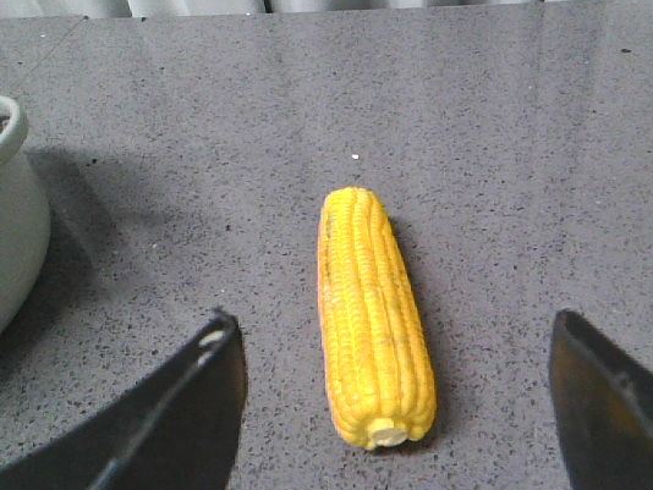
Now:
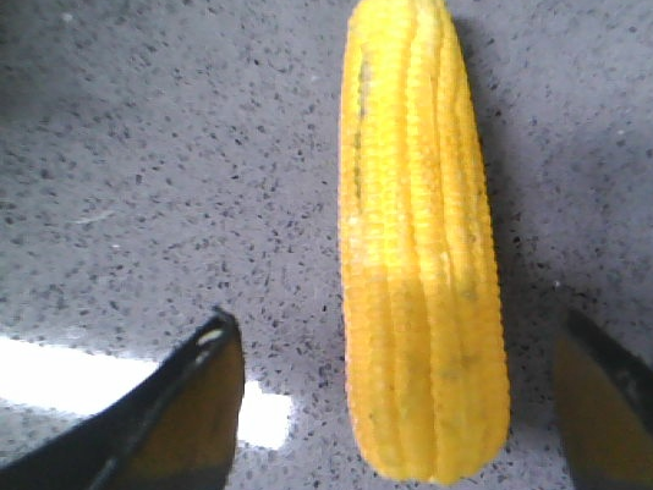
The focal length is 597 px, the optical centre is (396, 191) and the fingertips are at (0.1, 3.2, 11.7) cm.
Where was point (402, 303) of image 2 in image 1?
[354, 312]
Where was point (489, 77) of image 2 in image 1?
[411, 242]
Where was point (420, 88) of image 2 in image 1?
[359, 220]
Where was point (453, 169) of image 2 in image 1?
[381, 253]
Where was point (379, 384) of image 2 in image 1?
[344, 359]
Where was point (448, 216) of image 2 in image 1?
[380, 273]
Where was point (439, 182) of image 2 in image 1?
[373, 258]
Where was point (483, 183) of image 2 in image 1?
[404, 271]
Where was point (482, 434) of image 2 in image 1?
[413, 377]
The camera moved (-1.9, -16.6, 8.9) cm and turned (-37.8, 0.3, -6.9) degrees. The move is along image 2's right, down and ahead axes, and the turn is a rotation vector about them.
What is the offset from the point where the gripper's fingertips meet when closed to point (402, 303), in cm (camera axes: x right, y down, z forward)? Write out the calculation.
In image 1: (354, 312)
Lens distortion: small
Without the rotation = (354, 312) rotated by (37.8, -0.3, 6.9) degrees = (357, -111)
Parallax in y = -111 − 303 = -414 px
Pixels from centre = -111 − 191 = -302 px
Depth = (focal length × move down − pixels from centre × move ahead) / parallax = (597 × (-16.6) − (-302) × 8.9) / (-414) = (-9910.2 − (-2687.8)) / (-414) = -7222.4 / (-414) = 17.4 cm
Right of the camera = (x − centre x) × depth / focal length = (402 − 396) × 17.4 / 597 = 0.2 cm
Down from the camera = (y − centre y) × depth / focal length = (303 − 191) × 17.4 / 597 = 3.3 cm
From the fingertips = (right, down, depth) − fingertips = (0.2, 3.3, 17.4) − (0.1, 3.2, 11.7) = (0.1, 0.1, 5.7) cm
If I closed now, would that point be between the fingertips? no
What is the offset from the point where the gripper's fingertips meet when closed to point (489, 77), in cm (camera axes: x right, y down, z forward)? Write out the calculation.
In image 1: (411, 242)
Lens distortion: small
Without the rotation = (411, 242) rotated by (37.8, -0.3, 6.9) degrees = (430, -193)
Parallax in y = -193 − 77 = -270 px
Pixels from centre = -193 − 191 = -384 px
Depth = (focal length × move down − pixels from centre × move ahead) / parallax = (597 × (-16.6) − (-384) × 8.9) / (-270) = (-9910.2 − (-3417.6)) / (-270) = -6492.6 / (-270) = 24.0 cm
Right of the camera = (x − centre x) × depth / focal length = (489 − 396) × 24.0 / 597 = 3.7 cm
Down from the camera = (y − centre y) × depth / focal length = (77 − 191) × 24.0 / 597 = -4.6 cm
From the fingertips = (right, down, depth) − fingertips = (3.7, -4.6, 24.0) − (0.1, 3.2, 11.7) = (3.6, -7.8, 12.3) cm
If I closed now, would that point be between the fingertips? no
